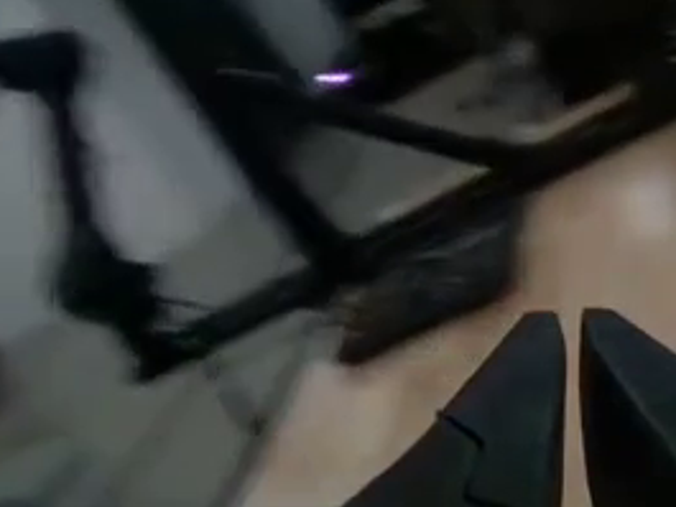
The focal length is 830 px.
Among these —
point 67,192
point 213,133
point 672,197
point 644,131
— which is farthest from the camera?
point 67,192

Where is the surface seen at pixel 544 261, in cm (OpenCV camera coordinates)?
(15.4, 0.6, 60.3)

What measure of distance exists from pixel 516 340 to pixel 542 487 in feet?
0.110

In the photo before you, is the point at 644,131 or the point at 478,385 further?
the point at 644,131

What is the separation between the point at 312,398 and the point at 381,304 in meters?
0.092

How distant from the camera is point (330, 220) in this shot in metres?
0.823

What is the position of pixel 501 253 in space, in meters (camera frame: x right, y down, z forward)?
(0.125, 0.000, 0.623)

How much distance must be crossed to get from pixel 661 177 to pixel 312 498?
34.1 centimetres

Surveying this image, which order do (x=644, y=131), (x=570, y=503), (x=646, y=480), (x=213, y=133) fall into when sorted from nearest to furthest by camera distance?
(x=646, y=480), (x=570, y=503), (x=644, y=131), (x=213, y=133)

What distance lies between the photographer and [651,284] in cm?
48.4

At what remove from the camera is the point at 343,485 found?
51.6 centimetres

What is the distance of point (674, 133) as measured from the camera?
659 millimetres

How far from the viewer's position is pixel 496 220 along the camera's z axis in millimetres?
686

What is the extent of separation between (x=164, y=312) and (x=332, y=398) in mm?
379

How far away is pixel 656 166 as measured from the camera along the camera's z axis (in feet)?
2.036

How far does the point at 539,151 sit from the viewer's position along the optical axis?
73.7 cm

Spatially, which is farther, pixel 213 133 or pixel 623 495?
pixel 213 133

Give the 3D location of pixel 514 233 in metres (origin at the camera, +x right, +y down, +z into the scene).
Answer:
(0.142, -0.016, 0.654)

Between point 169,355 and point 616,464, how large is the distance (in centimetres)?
89.5

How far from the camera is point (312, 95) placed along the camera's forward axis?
2.555ft

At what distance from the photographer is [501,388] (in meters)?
0.079

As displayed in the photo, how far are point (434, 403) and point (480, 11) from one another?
0.806 ft

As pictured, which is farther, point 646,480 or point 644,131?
point 644,131
